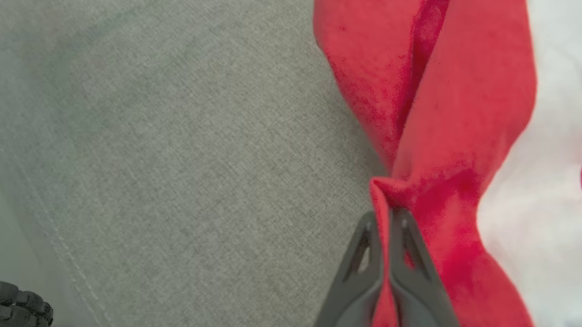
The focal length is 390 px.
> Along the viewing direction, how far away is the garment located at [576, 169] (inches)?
It's about 4.3 inches away.
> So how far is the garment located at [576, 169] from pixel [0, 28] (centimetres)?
Roughly 34.5 centimetres in a straight line.
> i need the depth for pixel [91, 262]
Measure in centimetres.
The camera is 19.0 centimetres from pixel [91, 262].
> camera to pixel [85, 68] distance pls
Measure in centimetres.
It's 25.5 centimetres away.
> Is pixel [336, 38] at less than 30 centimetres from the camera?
Yes.
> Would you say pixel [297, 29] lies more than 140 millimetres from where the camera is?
Yes.
